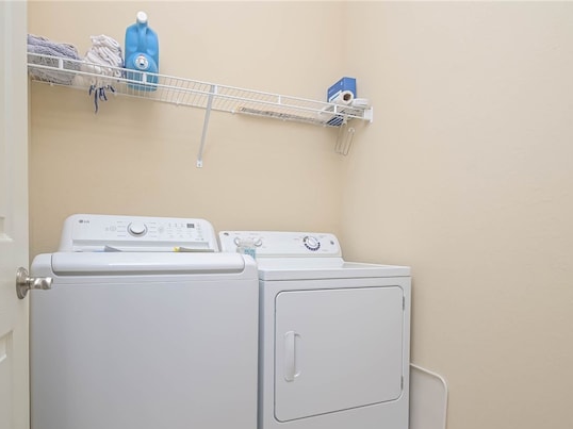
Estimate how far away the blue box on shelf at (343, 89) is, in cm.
192.9
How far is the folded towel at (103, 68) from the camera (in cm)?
147.9
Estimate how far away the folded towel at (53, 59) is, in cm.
141.5
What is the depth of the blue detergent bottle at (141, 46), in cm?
152.2
